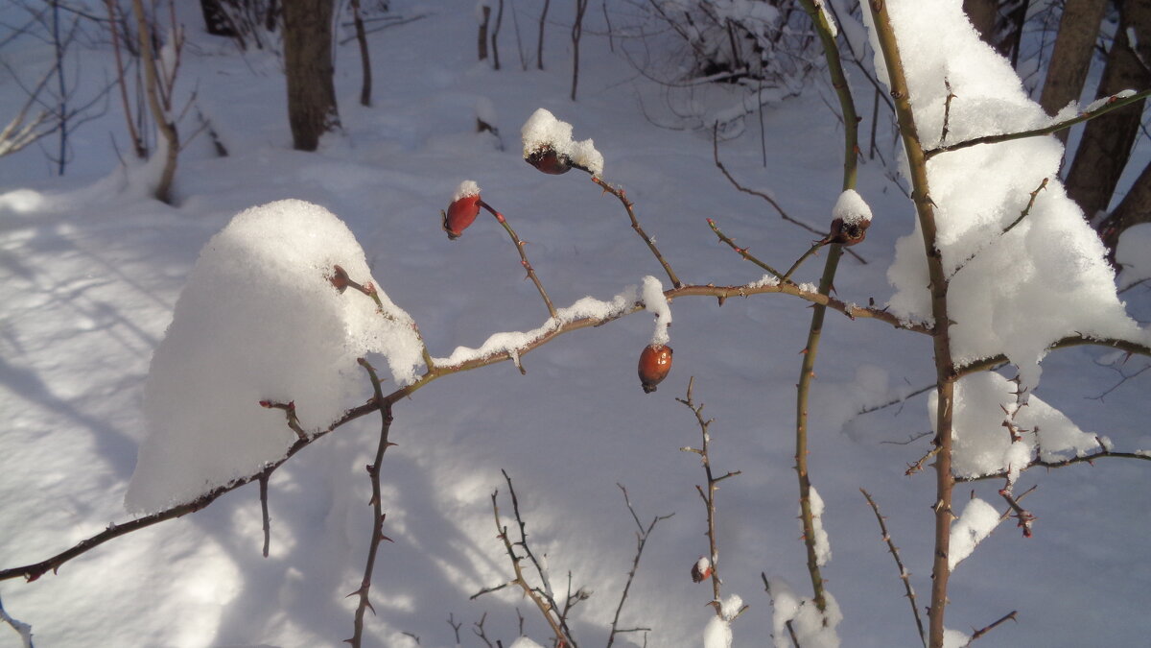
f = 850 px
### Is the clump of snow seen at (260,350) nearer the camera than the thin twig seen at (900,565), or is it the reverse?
clump of snow

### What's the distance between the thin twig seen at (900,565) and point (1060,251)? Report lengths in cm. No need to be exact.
16

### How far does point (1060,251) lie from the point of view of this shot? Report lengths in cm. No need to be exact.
34

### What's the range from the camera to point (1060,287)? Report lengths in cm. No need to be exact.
33

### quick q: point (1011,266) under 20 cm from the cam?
Nope

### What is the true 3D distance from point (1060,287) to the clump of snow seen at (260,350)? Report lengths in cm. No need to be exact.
30

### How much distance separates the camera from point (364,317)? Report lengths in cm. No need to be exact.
31

